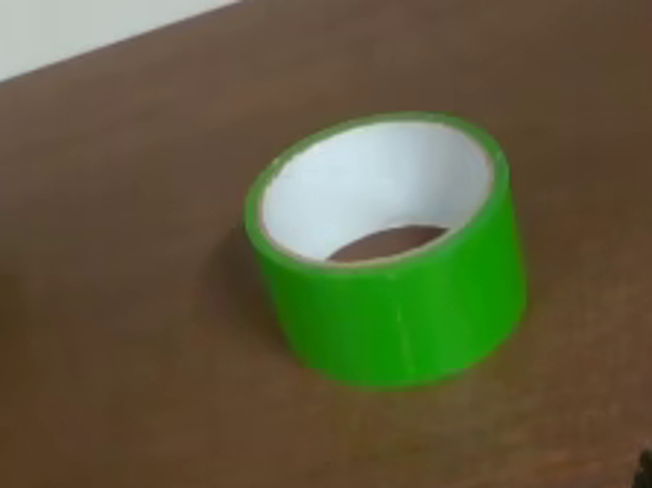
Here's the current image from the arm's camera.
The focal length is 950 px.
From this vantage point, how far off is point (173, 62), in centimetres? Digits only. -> 56
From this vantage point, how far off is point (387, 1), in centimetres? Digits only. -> 55
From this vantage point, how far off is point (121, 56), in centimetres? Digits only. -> 59
